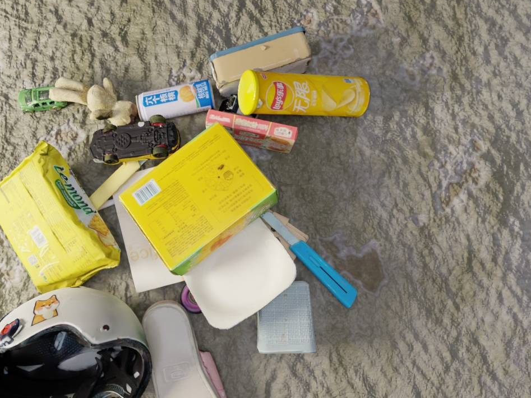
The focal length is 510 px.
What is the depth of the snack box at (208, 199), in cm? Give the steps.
Edge pixels: (146, 238), (249, 158)
Physical size across the line of sight ≈ 21.3 cm
Size in the image = √((249 − 146)² + (238 − 158)²) = 130 px
Distance from the camera = focal length × physical size ÷ size in the image = 510 × 21.3 ÷ 130 = 83.6 cm
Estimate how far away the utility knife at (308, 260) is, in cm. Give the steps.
Edge pixels: (264, 212), (353, 302)
Physical size across the line of sight ≈ 21.4 cm
Size in the image = √((353 − 264)² + (302 − 212)²) = 127 px
Distance from the camera = focal length × physical size ÷ size in the image = 510 × 21.4 ÷ 127 = 85.9 cm
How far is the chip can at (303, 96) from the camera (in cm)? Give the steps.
Edge pixels: (237, 92), (369, 94)
Physical size across the line of sight ≈ 22.0 cm
Size in the image = √((369 − 237)² + (94 − 92)²) = 132 px
Distance from the camera = focal length × physical size ÷ size in the image = 510 × 22.0 ÷ 132 = 85.0 cm
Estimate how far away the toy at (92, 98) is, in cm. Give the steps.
Edge pixels: (58, 78), (136, 116)
Physical size across the line of sight ≈ 15.2 cm
Size in the image = √((136 − 58)² + (116 − 78)²) = 87 px
Distance from the camera = focal length × physical size ÷ size in the image = 510 × 15.2 ÷ 87 = 89.1 cm
